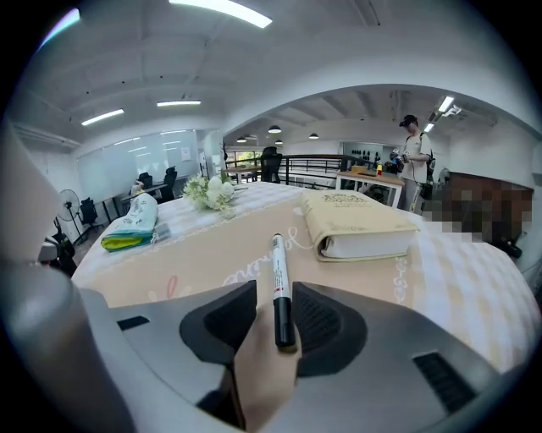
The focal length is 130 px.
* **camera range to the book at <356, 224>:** 6.0 in
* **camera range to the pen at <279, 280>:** 5.0 in
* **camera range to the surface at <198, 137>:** 153.0 in
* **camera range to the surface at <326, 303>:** 2.6 in
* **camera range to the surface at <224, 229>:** 9.8 in
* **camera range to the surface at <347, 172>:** 60.7 in
